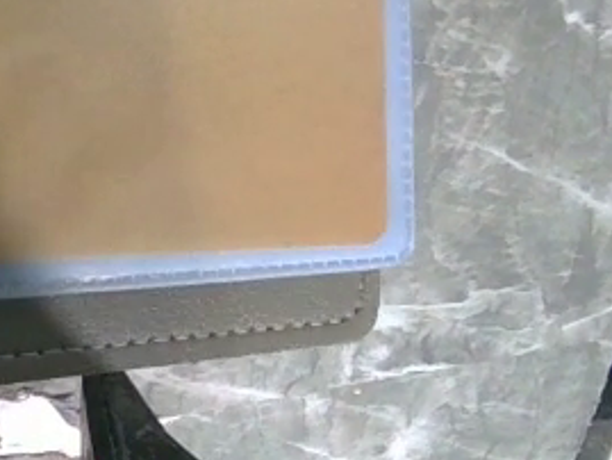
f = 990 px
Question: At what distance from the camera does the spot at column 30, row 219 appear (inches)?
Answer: 3.9

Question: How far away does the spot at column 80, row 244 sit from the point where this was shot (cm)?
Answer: 10.3

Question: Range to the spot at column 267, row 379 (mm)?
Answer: 177

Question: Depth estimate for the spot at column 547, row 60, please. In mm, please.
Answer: 174

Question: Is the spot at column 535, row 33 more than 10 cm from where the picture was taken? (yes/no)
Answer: yes

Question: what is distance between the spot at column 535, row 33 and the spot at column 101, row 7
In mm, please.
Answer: 88

